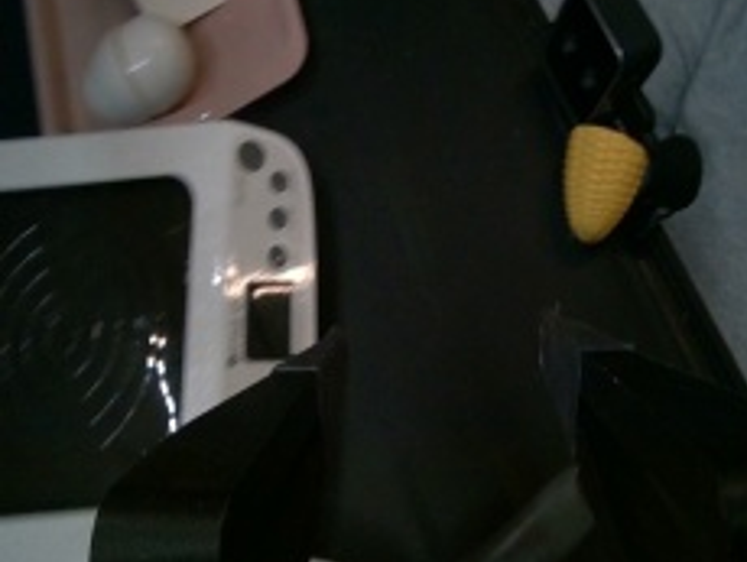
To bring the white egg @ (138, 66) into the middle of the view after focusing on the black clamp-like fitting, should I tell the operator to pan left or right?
left
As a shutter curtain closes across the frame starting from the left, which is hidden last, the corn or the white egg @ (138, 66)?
the corn
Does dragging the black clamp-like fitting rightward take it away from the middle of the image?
yes
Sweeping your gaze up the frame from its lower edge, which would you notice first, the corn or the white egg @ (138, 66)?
the corn
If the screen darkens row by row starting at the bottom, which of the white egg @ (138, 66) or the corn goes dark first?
the corn
